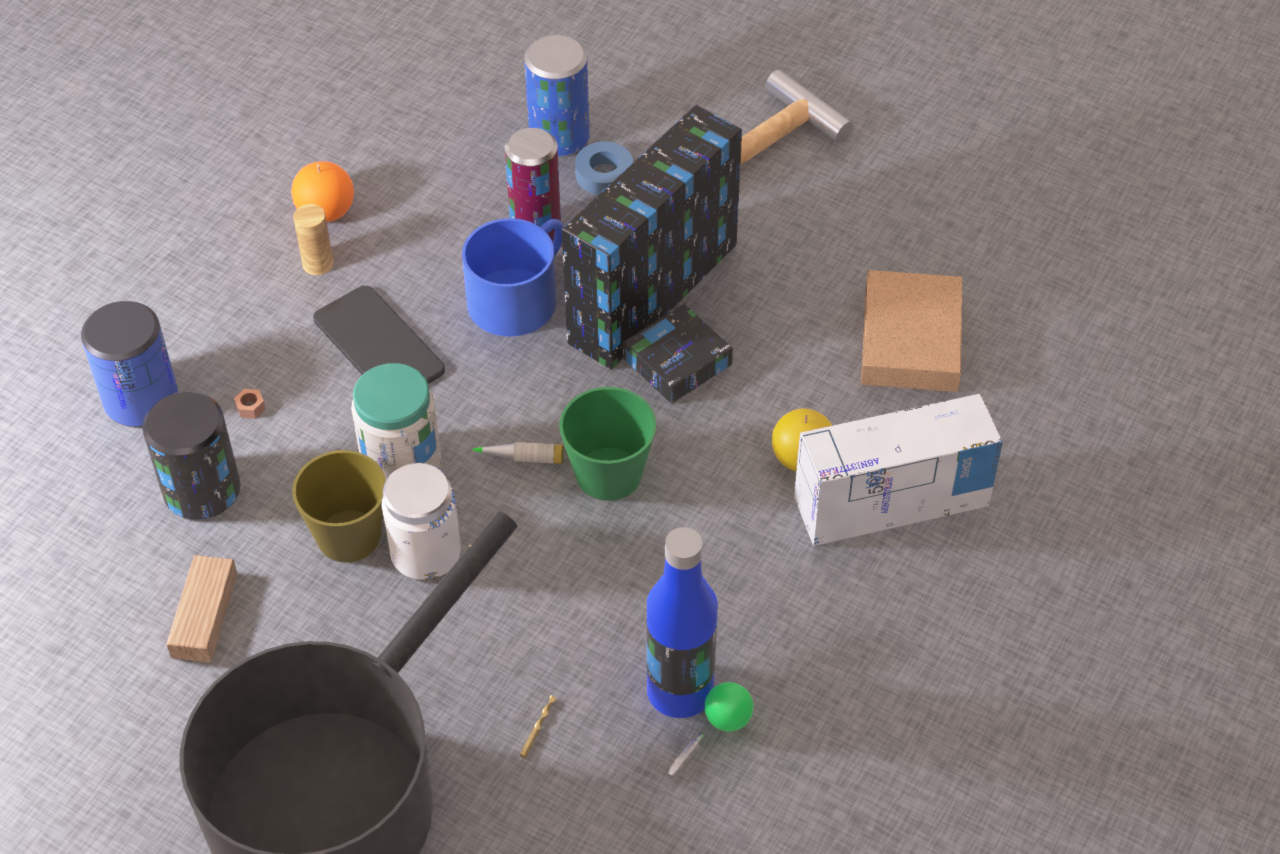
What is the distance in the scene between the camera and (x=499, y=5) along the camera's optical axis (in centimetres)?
245.8

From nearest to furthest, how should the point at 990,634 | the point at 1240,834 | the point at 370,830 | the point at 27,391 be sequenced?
the point at 370,830, the point at 1240,834, the point at 990,634, the point at 27,391

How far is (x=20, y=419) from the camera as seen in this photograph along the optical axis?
2.092 meters

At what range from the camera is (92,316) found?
79.83 inches

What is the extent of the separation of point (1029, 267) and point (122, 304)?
0.916m

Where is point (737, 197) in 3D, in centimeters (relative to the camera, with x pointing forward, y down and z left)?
(216.8, -23.3, -9.9)

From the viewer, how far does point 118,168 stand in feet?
7.546

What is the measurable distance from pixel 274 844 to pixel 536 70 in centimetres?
85.7

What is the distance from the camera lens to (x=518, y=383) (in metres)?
2.118

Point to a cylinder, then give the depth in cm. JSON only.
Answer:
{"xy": [313, 239], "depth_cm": 216.2}

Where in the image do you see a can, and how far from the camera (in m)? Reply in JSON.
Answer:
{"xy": [128, 360], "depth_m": 2.003}

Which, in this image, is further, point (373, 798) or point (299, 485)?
point (299, 485)

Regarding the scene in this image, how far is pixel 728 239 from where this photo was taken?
2203 millimetres

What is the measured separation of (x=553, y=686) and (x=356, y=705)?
176mm

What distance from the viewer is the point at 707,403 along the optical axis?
6.895 ft

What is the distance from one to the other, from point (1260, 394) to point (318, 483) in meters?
0.925

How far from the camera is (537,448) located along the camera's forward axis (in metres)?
2.045

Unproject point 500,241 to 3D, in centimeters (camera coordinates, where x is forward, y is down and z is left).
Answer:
(217.0, -18.9, 14.2)

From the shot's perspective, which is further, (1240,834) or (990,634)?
(990,634)
